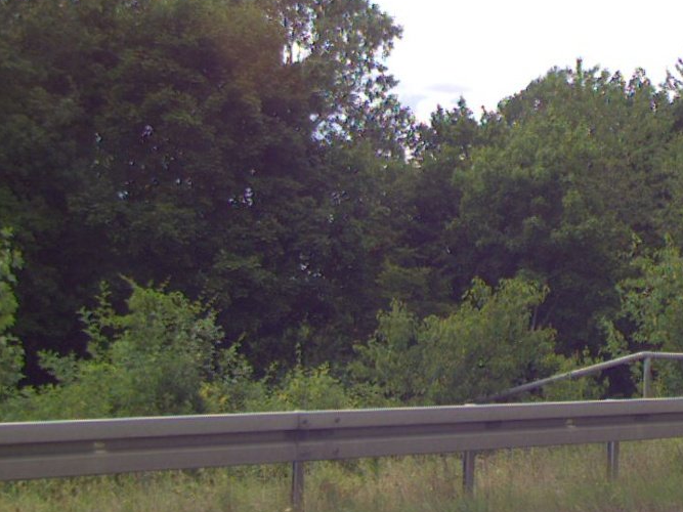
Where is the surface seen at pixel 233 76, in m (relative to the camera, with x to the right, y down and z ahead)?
(-2.73, -4.51, 26.98)

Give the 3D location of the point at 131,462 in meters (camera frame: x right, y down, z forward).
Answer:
(-1.18, 1.13, 5.88)

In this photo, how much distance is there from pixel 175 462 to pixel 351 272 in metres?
23.5

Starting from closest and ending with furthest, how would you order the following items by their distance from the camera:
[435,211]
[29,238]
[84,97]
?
[29,238] → [84,97] → [435,211]

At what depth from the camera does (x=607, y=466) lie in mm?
7719

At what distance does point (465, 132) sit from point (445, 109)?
7.65 ft

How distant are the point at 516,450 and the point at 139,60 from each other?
2071 centimetres

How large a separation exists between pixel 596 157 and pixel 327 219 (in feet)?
29.8

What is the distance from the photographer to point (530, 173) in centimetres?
2671

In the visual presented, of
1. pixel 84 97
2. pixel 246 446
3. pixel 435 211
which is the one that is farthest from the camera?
pixel 435 211

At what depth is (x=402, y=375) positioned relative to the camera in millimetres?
9919

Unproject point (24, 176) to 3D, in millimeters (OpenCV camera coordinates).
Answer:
(-8796, -2115, 29478)

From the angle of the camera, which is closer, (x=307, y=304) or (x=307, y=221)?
(x=307, y=221)

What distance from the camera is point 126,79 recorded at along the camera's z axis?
26747 millimetres

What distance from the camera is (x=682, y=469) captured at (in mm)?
7942

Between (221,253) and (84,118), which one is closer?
(221,253)

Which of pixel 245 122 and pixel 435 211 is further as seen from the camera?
pixel 435 211

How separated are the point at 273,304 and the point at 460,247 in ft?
19.5

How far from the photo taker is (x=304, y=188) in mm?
29152

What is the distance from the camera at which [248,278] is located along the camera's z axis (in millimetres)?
25733

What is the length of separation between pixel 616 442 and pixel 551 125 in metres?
19.1

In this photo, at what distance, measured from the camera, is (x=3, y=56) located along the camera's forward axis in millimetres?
24726

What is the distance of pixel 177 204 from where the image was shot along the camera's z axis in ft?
83.4
